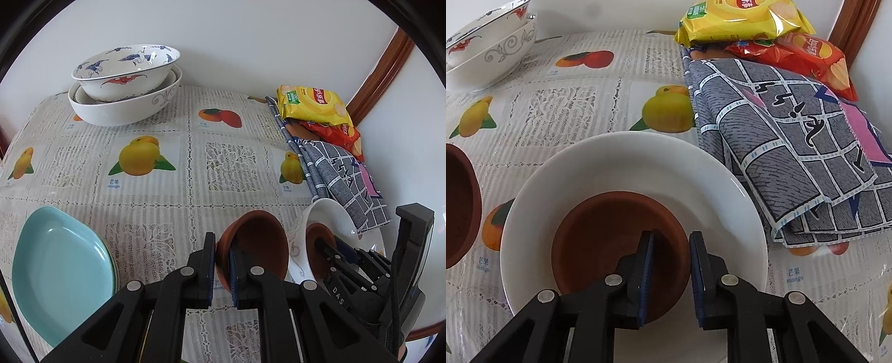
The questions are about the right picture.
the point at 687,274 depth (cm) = 10
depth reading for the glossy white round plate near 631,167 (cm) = 12
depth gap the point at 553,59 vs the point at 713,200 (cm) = 15
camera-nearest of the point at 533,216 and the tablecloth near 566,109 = point at 533,216
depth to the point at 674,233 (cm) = 11
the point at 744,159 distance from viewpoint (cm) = 12
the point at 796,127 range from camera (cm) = 18
